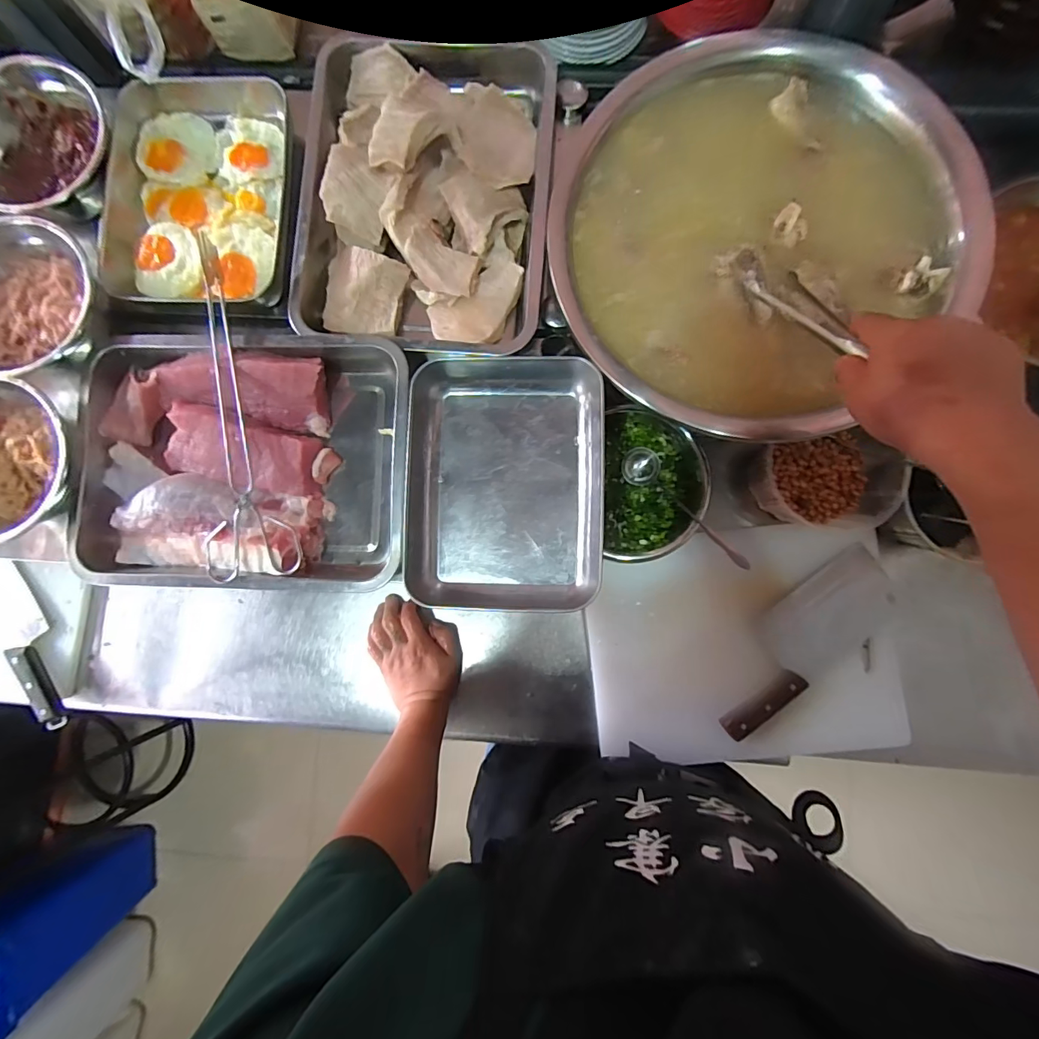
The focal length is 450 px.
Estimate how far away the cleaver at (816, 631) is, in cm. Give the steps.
Edge pixels: (719, 721), (891, 585)
Actual size ≈ 28.2 cm
Size in the image = √((891 − 719)² + (721 − 585)²) = 219 px
Depth = focal length × actual size / size in the image = 450 × 28.2 / 219 = 57.9 cm
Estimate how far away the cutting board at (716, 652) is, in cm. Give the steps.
Edge pixels: (588, 642), (896, 642)
Actual size ≈ 40.8 cm
Size in the image = 896 − 588 = 308 px
Depth = focal length × actual size / size in the image = 450 × 40.8 / 308 = 59.6 cm
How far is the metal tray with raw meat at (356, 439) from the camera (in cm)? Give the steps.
Edge pixels: (76, 464), (406, 464)
Actual size ≈ 35.9 cm
Size in the image = 406 − 76 = 330 px
Depth = focal length × actual size / size in the image = 450 × 35.9 / 330 = 49.0 cm
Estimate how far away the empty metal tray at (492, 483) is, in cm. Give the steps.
Edge pixels: (503, 357), (503, 610)
Actual size ≈ 26.6 cm
Size in the image = 610 − 357 = 253 px
Depth = focal length × actual size / size in the image = 450 × 26.6 / 253 = 47.3 cm
